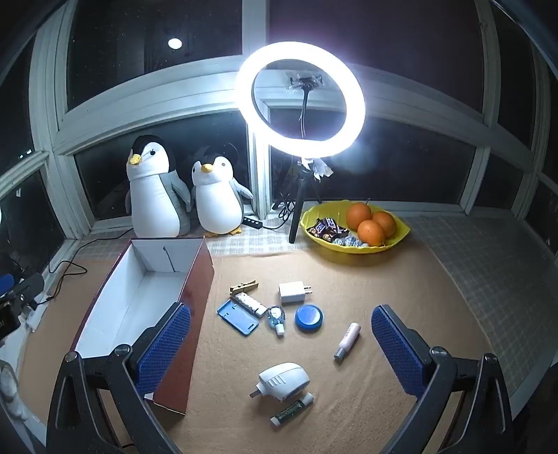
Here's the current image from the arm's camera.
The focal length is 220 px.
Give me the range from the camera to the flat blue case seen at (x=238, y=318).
37cm.

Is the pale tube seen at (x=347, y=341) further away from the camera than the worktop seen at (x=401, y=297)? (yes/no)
No.

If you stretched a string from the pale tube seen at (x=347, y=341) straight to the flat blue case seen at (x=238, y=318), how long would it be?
20cm.

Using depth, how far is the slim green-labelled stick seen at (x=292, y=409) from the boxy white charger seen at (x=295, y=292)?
21cm.

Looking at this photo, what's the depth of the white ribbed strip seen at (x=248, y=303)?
39cm.

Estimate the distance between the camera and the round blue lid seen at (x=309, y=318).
36cm.

